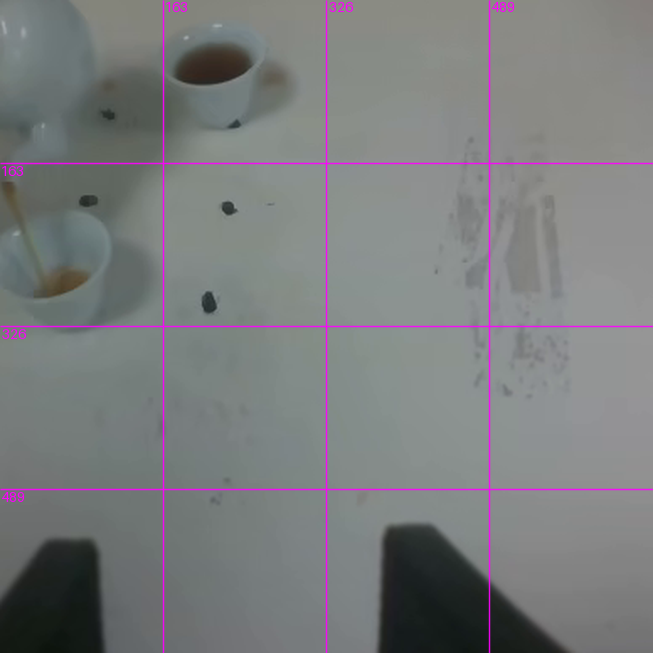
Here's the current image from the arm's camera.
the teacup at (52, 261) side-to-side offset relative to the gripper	Left: 3 inches
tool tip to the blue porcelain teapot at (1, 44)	13 inches
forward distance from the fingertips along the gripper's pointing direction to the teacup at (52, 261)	14 inches
